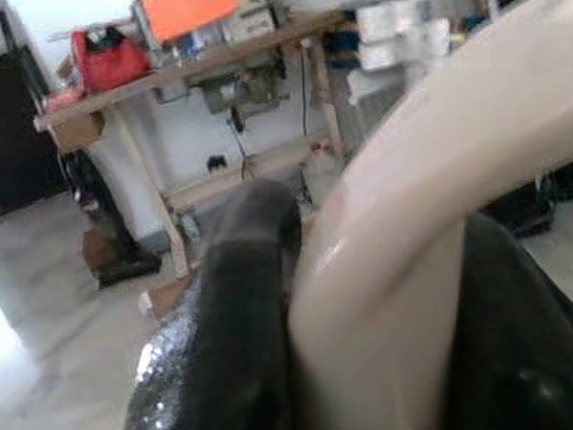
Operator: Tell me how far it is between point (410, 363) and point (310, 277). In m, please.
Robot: Somewhere around 0.016 m.
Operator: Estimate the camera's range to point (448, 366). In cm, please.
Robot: Its depth is about 6.4 cm.
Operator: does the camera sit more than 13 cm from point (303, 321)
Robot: no
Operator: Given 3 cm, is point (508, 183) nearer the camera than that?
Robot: no
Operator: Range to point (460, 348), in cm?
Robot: Its depth is about 6.3 cm.
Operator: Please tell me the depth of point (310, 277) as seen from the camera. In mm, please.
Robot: 59 mm.
